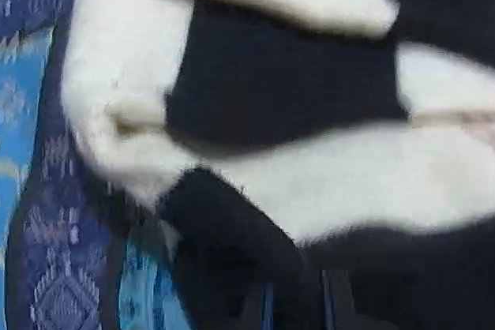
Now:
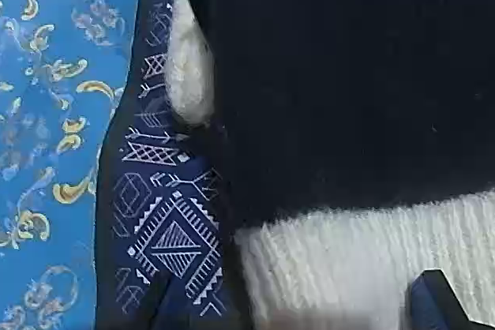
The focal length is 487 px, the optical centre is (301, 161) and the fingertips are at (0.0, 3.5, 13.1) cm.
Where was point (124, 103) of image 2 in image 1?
[28, 184]
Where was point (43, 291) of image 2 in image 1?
out of view
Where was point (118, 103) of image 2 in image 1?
[24, 183]
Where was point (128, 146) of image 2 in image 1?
[31, 222]
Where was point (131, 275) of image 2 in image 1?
out of view
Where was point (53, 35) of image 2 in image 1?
out of view
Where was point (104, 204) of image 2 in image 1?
[12, 273]
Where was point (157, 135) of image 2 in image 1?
[54, 213]
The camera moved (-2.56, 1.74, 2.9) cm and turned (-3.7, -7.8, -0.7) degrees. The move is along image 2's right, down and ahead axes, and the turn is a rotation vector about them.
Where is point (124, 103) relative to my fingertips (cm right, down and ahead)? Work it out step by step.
Same point in image 1: (28, 184)
Lens distortion: too large to triangulate
Estimated depth ~ 17.0 cm
Right of the camera ~ -6.5 cm
Down from the camera ~ -2.1 cm
From the fingertips = (right, down, depth) - fingertips = (-6.5, -2.1, 17.0) - (0.0, 3.5, 13.1) = (-6.5, -5.6, 3.9) cm
Would closing now pinch that exact spot? no
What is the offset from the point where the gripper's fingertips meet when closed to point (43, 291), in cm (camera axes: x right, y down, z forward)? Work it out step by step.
Same point in image 1: out of view, so can't triangulate
Estimated depth ~ 14.4 cm
Right of the camera ~ -8.7 cm
Down from the camera ~ 4.4 cm
From the fingertips = (right, down, depth) - fingertips = (-8.7, 4.4, 14.4) - (0.0, 3.5, 13.1) = (-8.7, 0.9, 1.3) cm
Would closing now pinch that exact spot? no
